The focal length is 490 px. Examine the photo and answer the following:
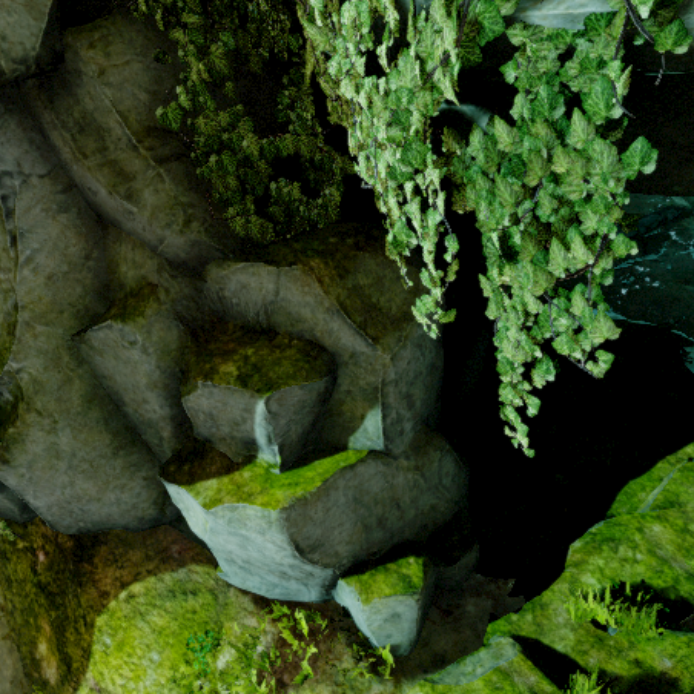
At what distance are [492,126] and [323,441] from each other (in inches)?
155

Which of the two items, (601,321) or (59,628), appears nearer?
(601,321)

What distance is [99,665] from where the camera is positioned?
6.50m

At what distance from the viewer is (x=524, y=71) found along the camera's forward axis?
8.91 ft

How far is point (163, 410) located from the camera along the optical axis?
5918mm

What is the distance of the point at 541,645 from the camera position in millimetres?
6144

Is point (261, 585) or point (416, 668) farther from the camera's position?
point (261, 585)

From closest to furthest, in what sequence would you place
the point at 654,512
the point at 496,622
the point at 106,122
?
the point at 106,122 < the point at 496,622 < the point at 654,512

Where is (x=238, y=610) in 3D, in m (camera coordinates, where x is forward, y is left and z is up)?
(6.63, 1.52, -3.69)

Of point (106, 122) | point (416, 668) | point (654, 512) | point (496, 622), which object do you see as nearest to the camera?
point (106, 122)

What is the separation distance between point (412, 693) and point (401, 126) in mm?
5840

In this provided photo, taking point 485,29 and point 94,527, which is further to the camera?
point 94,527

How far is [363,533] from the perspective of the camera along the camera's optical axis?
6.02m

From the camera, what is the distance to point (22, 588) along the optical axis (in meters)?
6.95

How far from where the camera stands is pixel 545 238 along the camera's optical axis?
3304mm

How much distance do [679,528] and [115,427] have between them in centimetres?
793

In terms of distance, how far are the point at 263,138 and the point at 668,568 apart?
24.8ft

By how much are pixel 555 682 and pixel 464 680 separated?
100 cm

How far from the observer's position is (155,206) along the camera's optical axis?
5.29 metres

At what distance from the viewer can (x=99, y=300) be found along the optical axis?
6064 millimetres

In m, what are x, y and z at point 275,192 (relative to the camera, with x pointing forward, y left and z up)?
(5.62, 0.81, 1.72)

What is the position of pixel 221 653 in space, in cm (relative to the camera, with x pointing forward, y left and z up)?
(637, 170, -415)

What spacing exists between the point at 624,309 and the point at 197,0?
10104 mm
